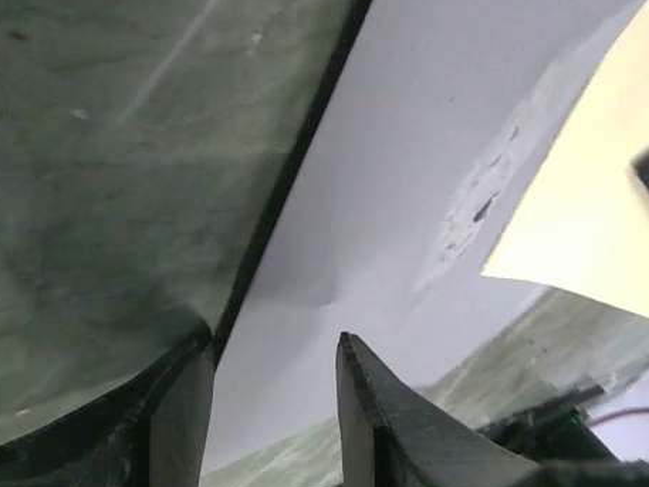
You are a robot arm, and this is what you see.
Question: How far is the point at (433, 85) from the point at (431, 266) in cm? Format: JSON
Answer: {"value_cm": 7.2}

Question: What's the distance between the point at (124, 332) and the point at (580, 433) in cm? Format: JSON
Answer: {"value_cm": 51.1}

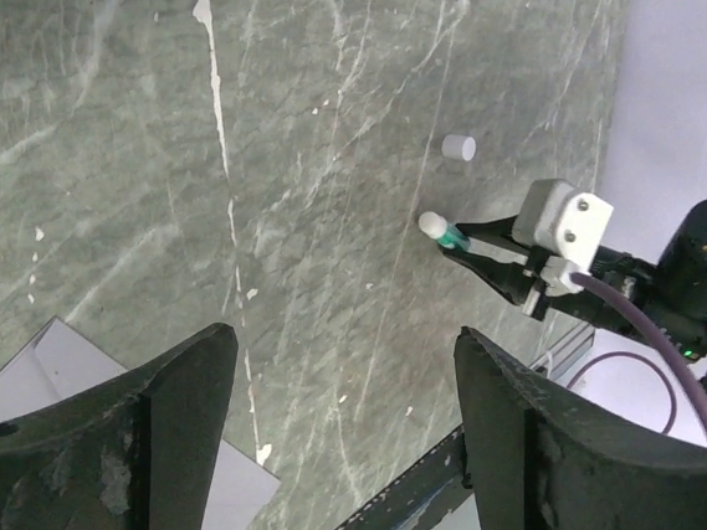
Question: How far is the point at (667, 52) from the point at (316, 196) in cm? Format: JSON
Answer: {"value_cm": 59.9}

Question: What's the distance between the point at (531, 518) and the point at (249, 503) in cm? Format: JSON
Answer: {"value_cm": 34.8}

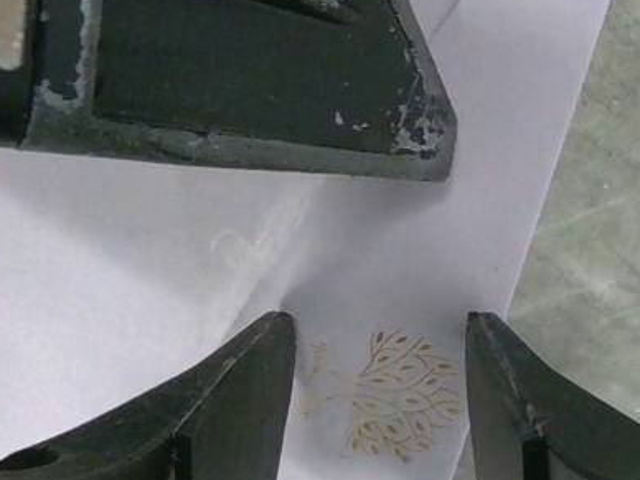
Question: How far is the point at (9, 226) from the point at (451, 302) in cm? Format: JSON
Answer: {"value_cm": 9.5}

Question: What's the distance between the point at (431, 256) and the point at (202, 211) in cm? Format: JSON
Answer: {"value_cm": 4.8}

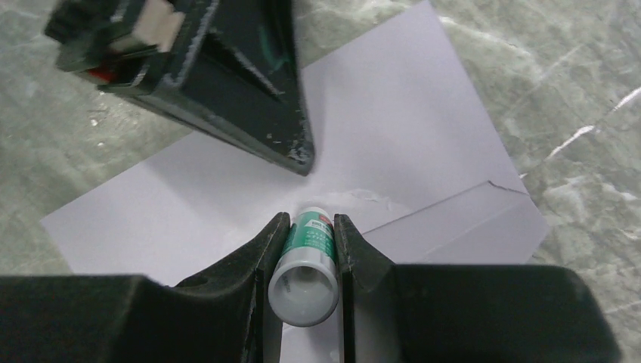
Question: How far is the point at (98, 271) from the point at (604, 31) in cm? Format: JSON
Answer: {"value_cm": 28.2}

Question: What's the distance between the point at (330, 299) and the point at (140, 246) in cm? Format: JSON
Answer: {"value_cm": 11.6}

